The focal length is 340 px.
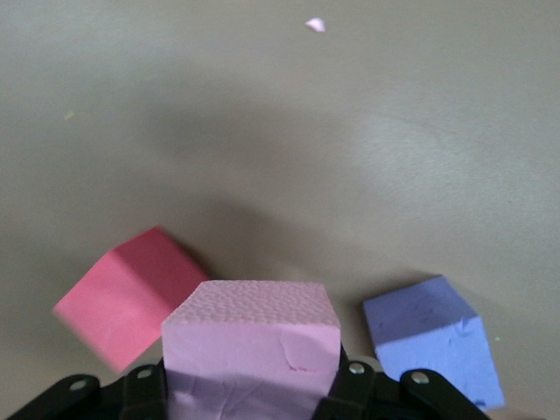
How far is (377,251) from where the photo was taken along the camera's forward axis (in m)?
0.24

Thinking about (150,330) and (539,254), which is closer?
(150,330)

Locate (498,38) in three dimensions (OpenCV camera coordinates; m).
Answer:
(0.134, -0.108, 0.208)

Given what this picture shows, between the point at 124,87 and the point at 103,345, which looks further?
the point at 124,87

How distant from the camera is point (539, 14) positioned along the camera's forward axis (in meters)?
0.20

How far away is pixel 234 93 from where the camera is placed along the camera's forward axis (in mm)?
231

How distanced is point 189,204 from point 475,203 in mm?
202

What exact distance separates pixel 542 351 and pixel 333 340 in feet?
0.75

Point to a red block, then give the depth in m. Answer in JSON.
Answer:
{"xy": [122, 306], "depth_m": 0.205}

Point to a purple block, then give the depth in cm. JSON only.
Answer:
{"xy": [433, 338], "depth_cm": 19.3}

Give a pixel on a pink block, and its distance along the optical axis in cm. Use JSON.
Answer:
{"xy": [249, 351], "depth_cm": 10.9}

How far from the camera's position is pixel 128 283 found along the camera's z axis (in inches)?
7.97

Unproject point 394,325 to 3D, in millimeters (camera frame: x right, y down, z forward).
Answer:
(70, 72, 212)

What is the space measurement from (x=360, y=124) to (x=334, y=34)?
0.06 metres

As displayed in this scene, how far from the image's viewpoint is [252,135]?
0.773 ft

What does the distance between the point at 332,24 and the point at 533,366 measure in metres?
0.28

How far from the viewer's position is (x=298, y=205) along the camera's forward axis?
0.797ft

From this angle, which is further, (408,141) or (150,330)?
(408,141)

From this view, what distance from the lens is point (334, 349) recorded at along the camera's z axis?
0.367ft

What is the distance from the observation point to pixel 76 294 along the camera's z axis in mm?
207
